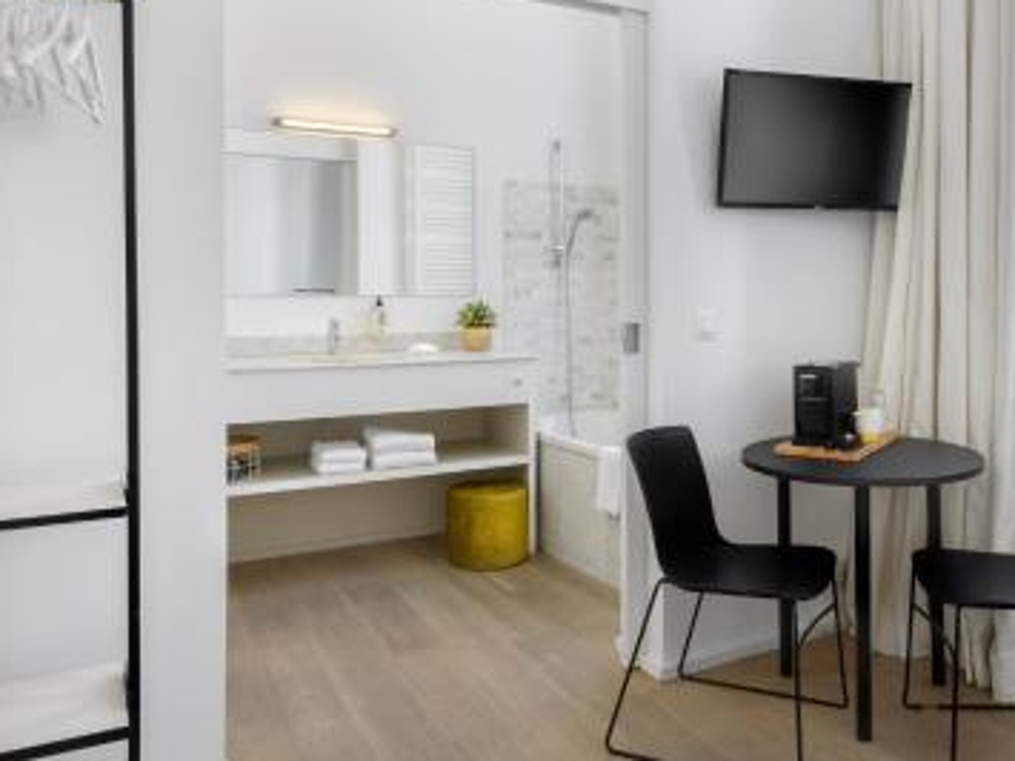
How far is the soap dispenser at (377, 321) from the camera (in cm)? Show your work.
Opposite edges: (377, 294), (377, 342)
Real size ≈ 21.6 cm
Size in pixels = 342 − 294 = 48 px
Focal length ≈ 930 px
Depth = focal length × real size / size in pixels = 930 × 21.6 / 48 = 418.5 cm
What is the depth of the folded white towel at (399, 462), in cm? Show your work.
Opposite edges: (369, 463), (438, 457)
Real size ≈ 28.8 cm
Size in pixels = √((438 − 369)² + (463 − 457)²) = 69 px
Depth = focal length × real size / size in pixels = 930 × 28.8 / 69 = 388.2 cm
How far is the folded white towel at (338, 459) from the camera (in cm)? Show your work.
Opposite edges: (309, 457), (367, 457)
Real size ≈ 23.5 cm
Size in pixels = 367 − 309 = 58 px
Depth = focal length × real size / size in pixels = 930 × 23.5 / 58 = 376.8 cm
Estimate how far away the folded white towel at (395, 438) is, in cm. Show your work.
Opposite edges: (363, 440), (436, 440)
Real size ≈ 30.3 cm
Size in pixels = 436 − 363 = 73 px
Depth = focal length × real size / size in pixels = 930 × 30.3 / 73 = 386.0 cm
